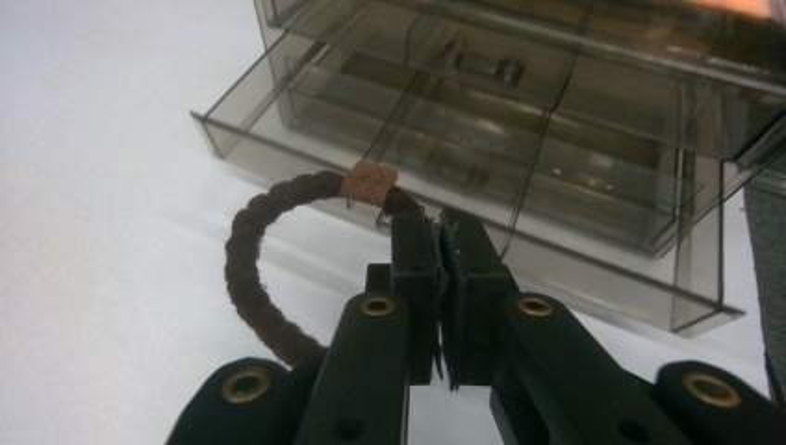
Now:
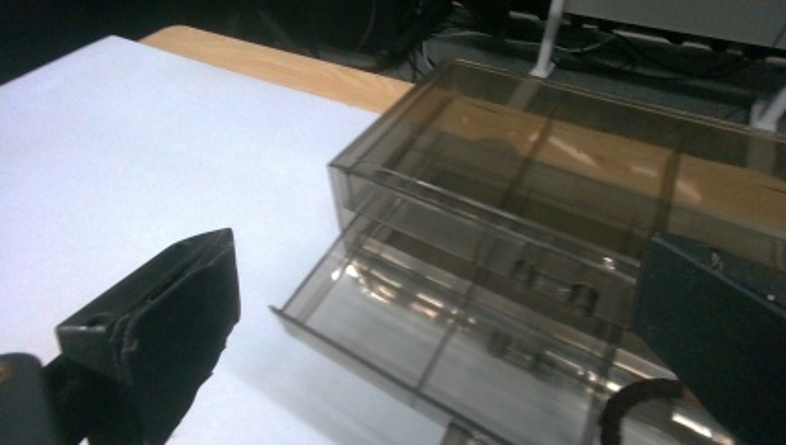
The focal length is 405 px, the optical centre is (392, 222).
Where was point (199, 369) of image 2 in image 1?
on the gripper
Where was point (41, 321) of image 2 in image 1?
out of view
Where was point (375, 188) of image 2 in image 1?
out of view
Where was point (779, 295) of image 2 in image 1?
on the gripper
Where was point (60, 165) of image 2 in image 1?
out of view
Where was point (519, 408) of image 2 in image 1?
hidden
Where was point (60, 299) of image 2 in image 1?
out of view
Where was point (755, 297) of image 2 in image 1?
on the gripper
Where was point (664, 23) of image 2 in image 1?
out of view
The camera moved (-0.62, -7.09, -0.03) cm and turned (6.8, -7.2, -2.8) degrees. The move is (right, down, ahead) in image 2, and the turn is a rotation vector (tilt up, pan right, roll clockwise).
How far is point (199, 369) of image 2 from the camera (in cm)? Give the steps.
Same point in image 1: it moves with the camera, so can't triangulate
Depth: about 7.1 cm
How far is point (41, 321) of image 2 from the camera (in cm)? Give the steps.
Same point in image 1: out of view, so can't triangulate
Depth: about 26.4 cm
